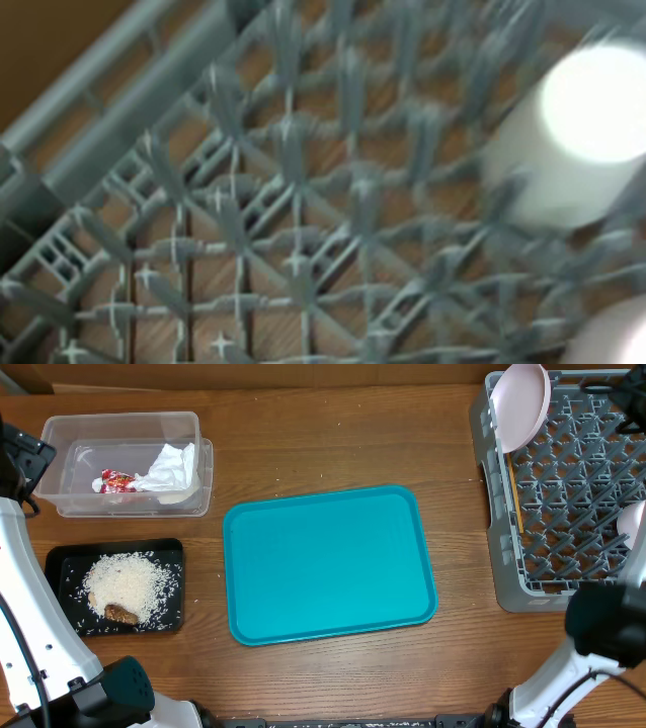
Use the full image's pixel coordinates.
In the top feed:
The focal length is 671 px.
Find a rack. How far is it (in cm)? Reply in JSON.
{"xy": [298, 292], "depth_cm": 39.9}
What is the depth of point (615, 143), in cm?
29.4
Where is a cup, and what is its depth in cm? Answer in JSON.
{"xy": [587, 133], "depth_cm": 29.7}
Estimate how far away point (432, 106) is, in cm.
42.0
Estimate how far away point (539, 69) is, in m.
0.417
